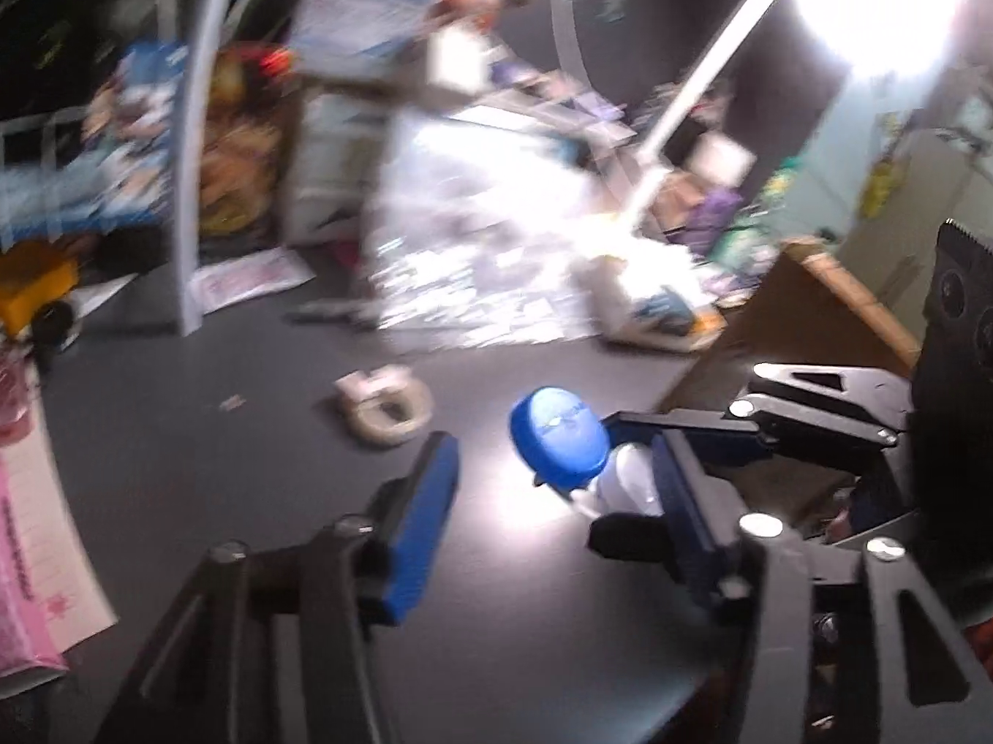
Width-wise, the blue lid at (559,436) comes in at 1.1 inches.
